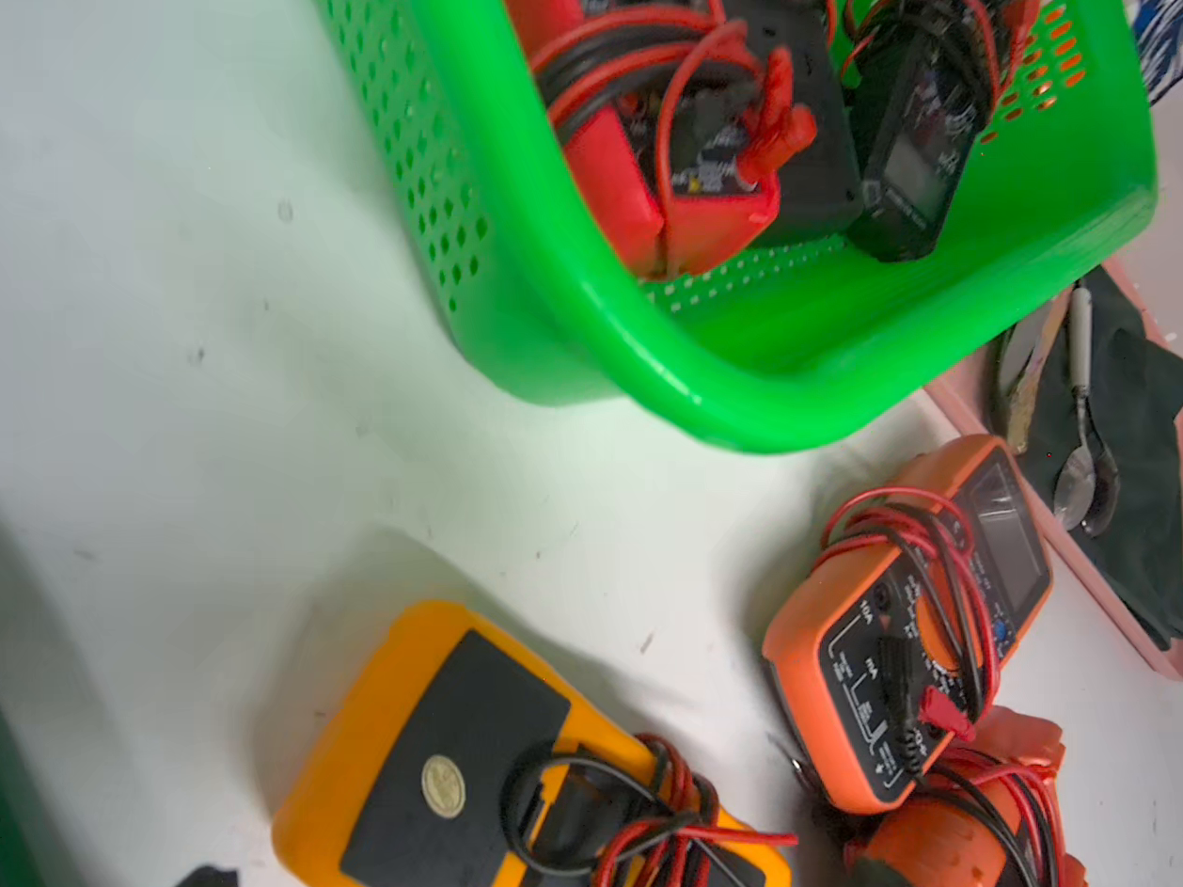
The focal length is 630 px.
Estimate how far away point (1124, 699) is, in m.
0.427
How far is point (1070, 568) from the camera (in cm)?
41.0
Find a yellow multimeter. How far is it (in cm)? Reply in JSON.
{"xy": [457, 714], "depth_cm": 14.6}
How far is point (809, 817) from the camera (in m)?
0.252
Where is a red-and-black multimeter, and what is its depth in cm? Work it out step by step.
Pixel: (890, 643)
Endpoints: (818, 565), (998, 669)
Size in pixels = sqrt((998 - 818)^2 + (669 - 565)^2) = 208 px
Physical size ≈ 8.1 cm
Distance = focal length * physical size / size in pixels = 630 * 8.1 / 208 = 24.5 cm
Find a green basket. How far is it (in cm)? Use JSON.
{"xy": [701, 357], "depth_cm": 11.5}
